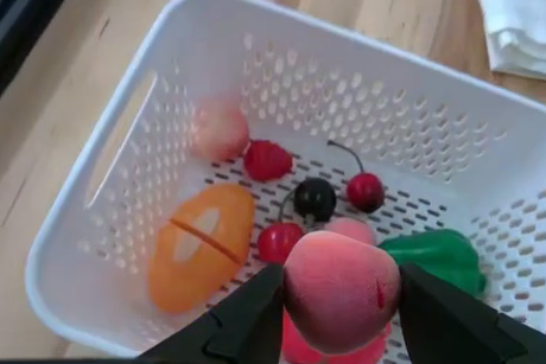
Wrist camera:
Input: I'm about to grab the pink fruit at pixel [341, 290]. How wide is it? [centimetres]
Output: 2.9 cm
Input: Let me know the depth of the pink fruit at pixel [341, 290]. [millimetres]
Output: 95 mm
